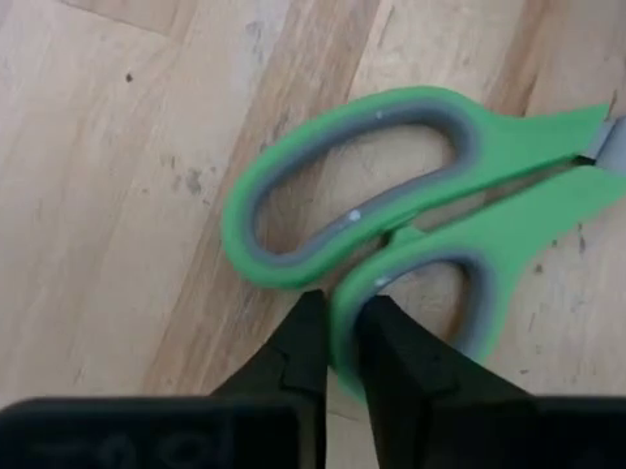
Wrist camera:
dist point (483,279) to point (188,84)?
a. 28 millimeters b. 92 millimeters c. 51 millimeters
b
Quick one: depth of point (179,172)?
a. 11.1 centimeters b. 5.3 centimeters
a
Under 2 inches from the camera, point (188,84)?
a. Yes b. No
b
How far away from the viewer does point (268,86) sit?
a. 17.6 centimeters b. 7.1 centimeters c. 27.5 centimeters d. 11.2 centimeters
d
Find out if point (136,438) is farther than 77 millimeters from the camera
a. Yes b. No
b
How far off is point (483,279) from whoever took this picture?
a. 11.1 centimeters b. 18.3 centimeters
a
